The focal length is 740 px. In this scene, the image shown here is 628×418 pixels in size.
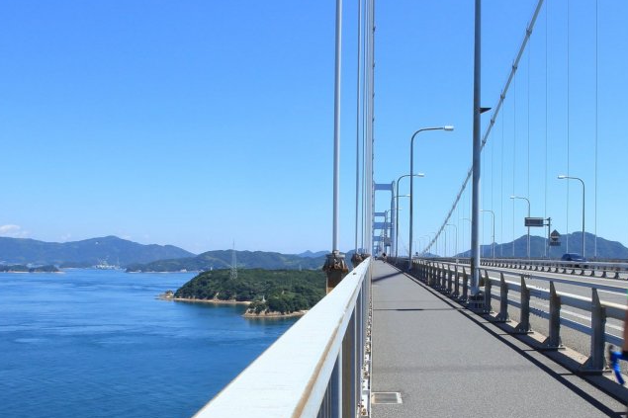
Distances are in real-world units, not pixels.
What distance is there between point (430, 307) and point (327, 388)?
1601 centimetres

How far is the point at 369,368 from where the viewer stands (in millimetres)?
8381

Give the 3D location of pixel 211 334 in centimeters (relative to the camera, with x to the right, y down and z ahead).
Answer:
(-941, 1166, 6873)

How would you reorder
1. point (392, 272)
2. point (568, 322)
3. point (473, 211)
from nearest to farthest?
1. point (568, 322)
2. point (473, 211)
3. point (392, 272)

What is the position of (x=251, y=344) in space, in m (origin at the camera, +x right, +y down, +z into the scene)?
(-5.20, 11.47, 62.45)

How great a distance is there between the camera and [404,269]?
52.8 metres

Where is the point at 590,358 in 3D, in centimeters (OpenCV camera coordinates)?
(314, 169, 807)

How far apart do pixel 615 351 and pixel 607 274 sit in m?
44.9

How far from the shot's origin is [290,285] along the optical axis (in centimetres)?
7630

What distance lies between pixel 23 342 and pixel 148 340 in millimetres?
10177

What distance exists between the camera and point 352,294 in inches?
170

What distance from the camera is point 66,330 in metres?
72.2

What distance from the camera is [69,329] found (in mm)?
72999

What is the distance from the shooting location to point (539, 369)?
8.54 m

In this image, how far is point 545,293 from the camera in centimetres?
1069

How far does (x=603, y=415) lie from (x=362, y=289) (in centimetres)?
238

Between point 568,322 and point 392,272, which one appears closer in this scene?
point 568,322

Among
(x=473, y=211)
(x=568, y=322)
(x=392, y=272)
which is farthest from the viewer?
(x=392, y=272)

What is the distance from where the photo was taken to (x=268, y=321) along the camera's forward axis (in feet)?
257

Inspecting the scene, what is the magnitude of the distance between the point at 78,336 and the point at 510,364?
6251cm

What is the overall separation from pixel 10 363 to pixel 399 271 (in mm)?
29525

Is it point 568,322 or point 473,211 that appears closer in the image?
point 568,322
